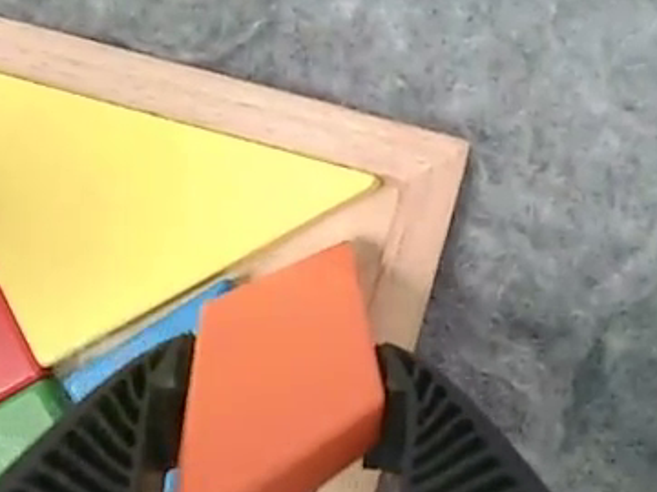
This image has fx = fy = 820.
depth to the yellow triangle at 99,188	148 mm.
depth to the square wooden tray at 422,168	145 mm.
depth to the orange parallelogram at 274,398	111 mm.
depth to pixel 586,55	153 mm.
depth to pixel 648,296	148 mm.
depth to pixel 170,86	149 mm.
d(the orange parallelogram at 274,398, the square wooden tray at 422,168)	54 mm.
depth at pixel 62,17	162 mm.
